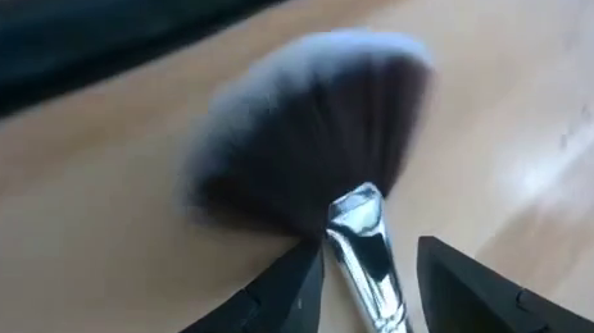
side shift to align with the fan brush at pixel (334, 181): 1 cm left
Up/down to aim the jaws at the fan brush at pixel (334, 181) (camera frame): up
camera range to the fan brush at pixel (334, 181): 12 cm
